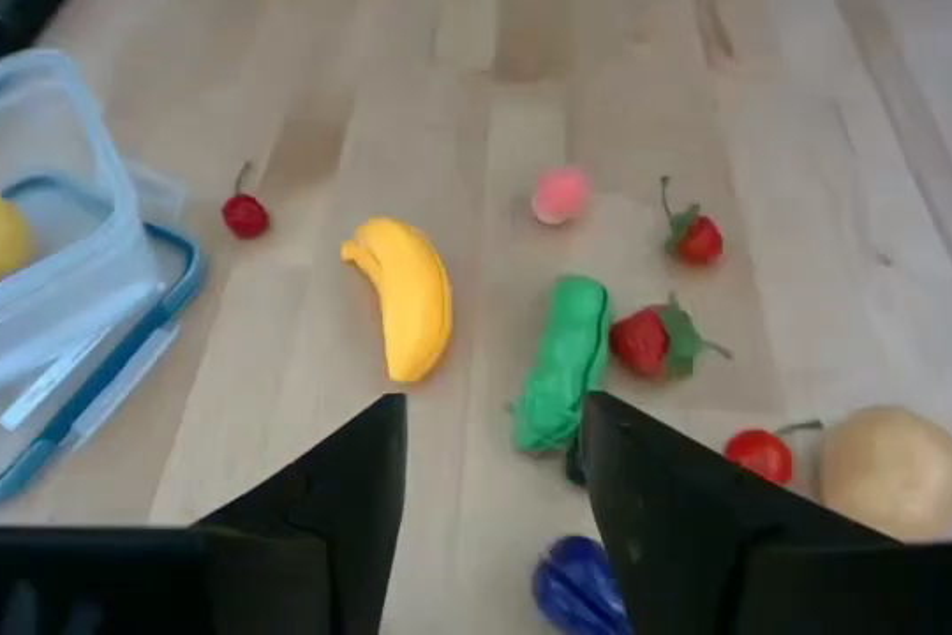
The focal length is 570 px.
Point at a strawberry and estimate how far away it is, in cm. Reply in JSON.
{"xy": [693, 244], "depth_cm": 28.6}
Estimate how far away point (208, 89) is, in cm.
41.0
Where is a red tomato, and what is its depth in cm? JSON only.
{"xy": [755, 448], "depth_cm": 22.6}
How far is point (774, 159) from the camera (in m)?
0.330
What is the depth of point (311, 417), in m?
0.271
